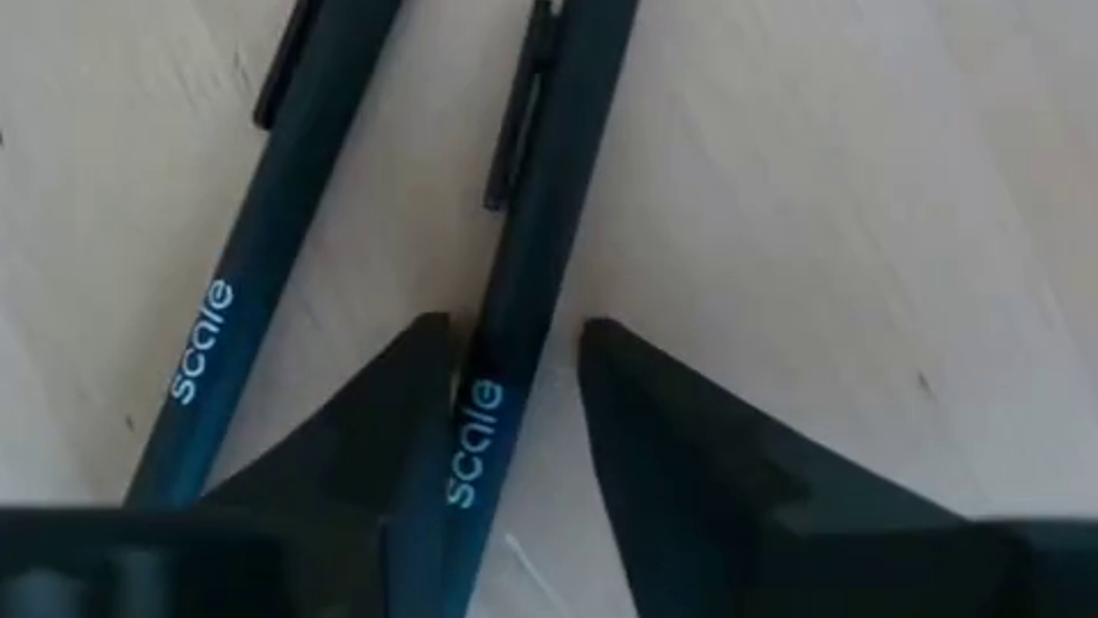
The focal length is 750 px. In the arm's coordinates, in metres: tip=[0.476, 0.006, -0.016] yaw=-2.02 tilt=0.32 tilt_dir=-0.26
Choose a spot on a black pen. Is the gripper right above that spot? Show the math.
Black pen: at (538, 194)
Where the gripper would land: (512, 358)
Gap right in the image ≈ 0.002 m
Gap up in the image ≈ 0.024 m
Image right, in the arm's axes = (cos(yaw), sin(yaw)) = (cos(-2.02), sin(-2.02)) = (-0.434, -0.901)
Image up, in the arm's axes = (-sin(yaw), cos(yaw)) = (0.901, -0.434)
Move = gap right × image right + gap up × image up = 0.002 × (-0.434, -0.901) + 0.024 × (0.901, -0.434) = (0.021, -0.012) m
Target = tip + move = (0.476, 0.006) + (0.021, -0.012) = (0.497, -0.006) m
Length of the move = √(0.021² + (-0.012)²) = 0.024 m
Lined up (within 0.02 m)? 0.024 ≥ 0.02, so no
